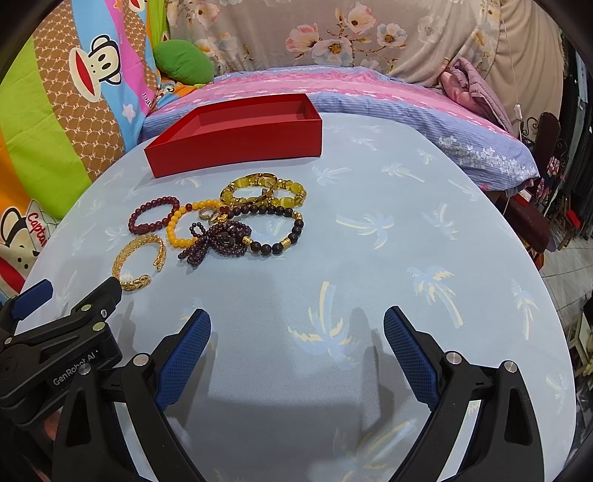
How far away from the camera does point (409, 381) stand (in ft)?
0.26

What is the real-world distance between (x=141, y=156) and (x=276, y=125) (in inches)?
12.42

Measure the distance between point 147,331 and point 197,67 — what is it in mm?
1097

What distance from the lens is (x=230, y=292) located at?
15.0 centimetres

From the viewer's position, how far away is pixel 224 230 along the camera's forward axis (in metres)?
0.18

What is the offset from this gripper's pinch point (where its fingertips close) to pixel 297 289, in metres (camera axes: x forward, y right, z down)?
(0.021, -0.001, -0.010)

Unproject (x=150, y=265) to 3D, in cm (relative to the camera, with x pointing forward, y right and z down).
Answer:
(16.9, -12.6, 1.4)

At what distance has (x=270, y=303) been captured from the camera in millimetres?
144

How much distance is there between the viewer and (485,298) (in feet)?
0.43

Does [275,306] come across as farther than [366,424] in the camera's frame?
Yes

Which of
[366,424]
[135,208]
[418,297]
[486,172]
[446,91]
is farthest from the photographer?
[446,91]

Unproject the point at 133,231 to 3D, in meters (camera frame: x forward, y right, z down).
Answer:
(0.195, -0.172, -0.018)

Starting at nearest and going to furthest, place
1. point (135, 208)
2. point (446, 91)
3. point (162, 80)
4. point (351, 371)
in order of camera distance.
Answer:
point (351, 371) → point (135, 208) → point (162, 80) → point (446, 91)

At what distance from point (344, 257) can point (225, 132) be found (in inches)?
7.98

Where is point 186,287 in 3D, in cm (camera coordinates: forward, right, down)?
(15.3, -8.1, 2.8)

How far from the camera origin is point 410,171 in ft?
0.84

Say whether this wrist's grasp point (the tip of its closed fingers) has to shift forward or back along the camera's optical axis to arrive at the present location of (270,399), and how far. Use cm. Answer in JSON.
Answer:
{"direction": "back", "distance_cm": 2.6}

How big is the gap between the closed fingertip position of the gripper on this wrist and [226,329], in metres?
0.05

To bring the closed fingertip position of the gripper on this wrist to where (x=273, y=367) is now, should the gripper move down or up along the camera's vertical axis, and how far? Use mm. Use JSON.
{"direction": "down", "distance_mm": 29}

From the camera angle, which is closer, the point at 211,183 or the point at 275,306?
the point at 275,306

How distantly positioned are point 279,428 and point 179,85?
107.9cm

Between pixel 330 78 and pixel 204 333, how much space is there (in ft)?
3.38

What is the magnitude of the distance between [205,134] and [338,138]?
19.8 centimetres

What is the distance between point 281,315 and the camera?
0.453ft

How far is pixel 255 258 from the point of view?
0.557ft

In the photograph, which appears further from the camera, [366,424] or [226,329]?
[226,329]

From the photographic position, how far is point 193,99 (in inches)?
21.82
